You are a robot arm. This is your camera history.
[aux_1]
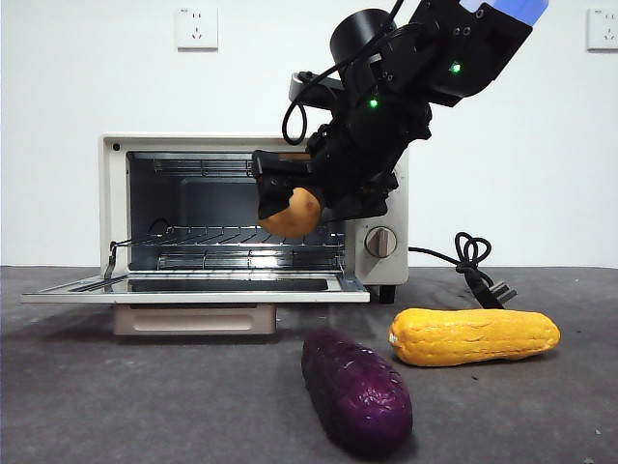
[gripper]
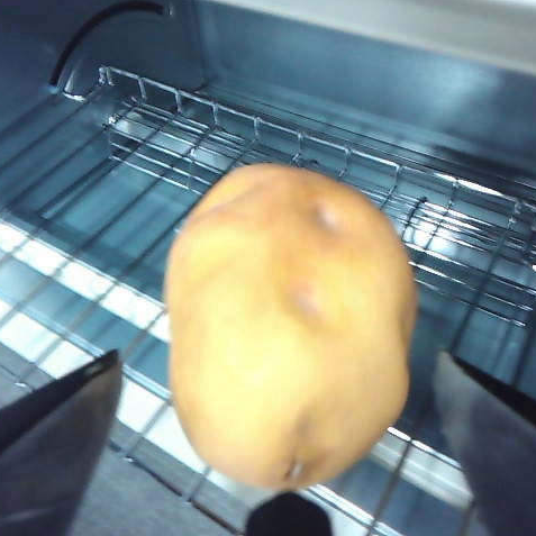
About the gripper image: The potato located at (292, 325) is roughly 6.0 cm across.
